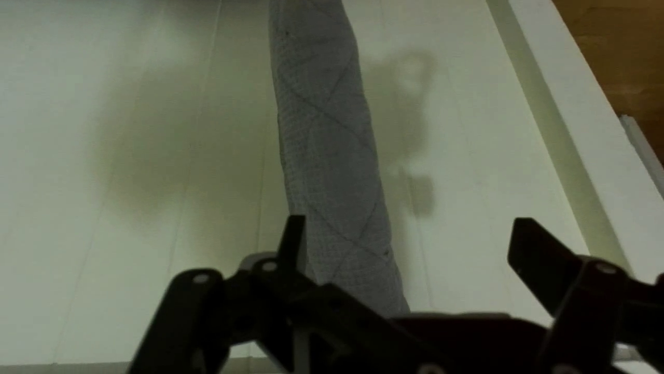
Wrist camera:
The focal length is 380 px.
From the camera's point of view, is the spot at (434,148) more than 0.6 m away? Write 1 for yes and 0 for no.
0
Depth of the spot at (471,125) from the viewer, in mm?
Estimated at 498 mm.
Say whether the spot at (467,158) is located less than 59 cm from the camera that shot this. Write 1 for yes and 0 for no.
1
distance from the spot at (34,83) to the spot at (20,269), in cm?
I'd say 26.6 cm.
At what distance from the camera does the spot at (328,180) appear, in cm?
20.5 cm or so.
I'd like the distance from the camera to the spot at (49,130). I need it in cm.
Maybe 46.1 cm.
